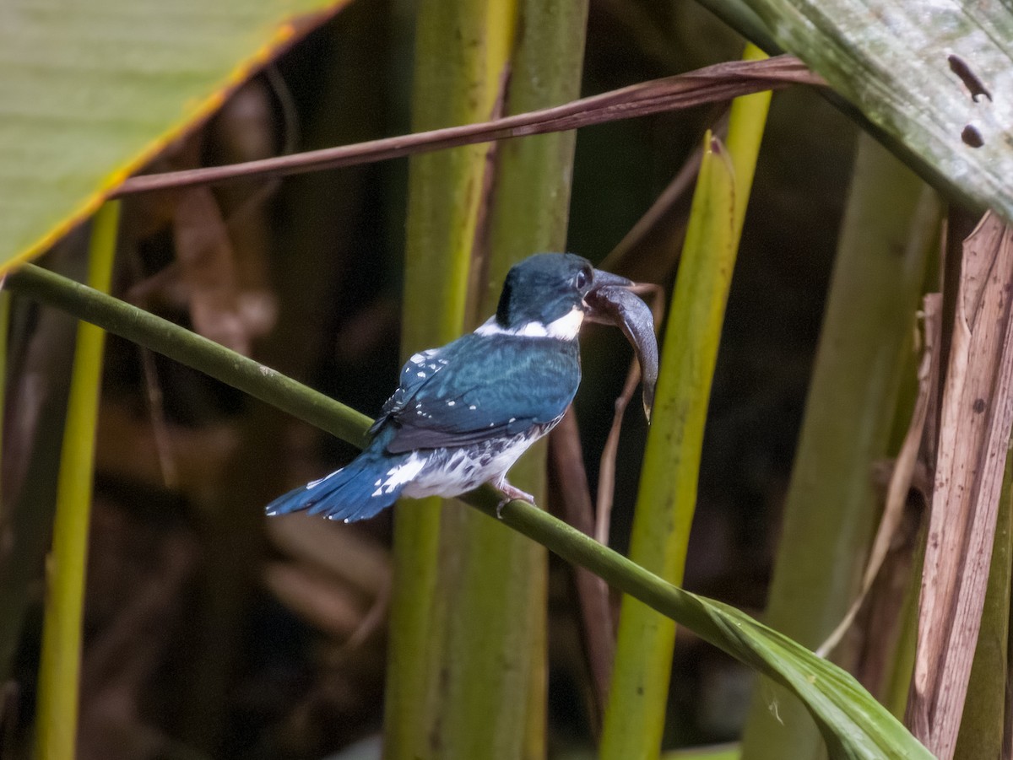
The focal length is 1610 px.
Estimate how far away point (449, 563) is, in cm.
82.3
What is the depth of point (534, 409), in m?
0.901
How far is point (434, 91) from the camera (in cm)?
79.8
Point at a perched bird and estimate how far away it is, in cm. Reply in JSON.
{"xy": [473, 396], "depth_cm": 91.4}
